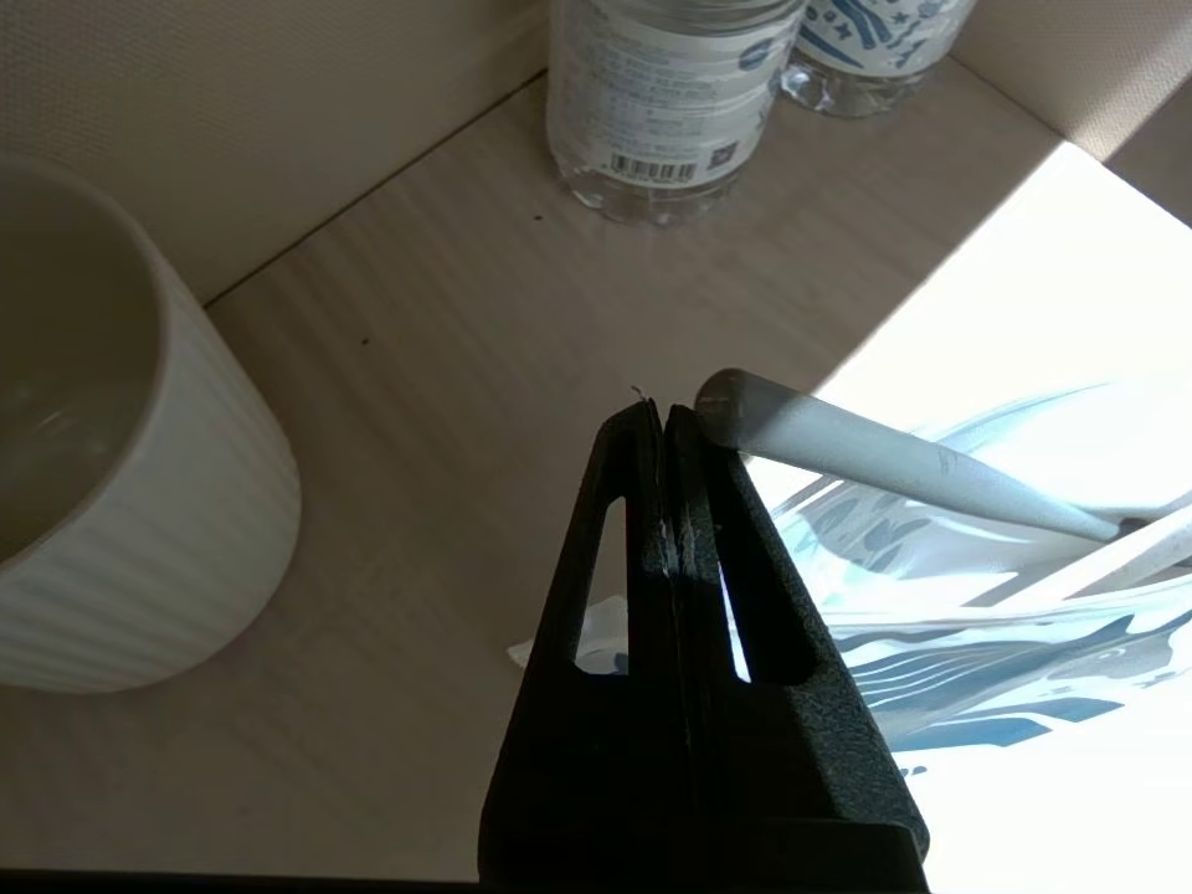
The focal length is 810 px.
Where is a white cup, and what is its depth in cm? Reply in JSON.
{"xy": [50, 494], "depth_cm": 21.3}
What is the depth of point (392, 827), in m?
0.192
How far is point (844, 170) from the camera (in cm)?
28.3
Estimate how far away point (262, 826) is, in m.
0.190
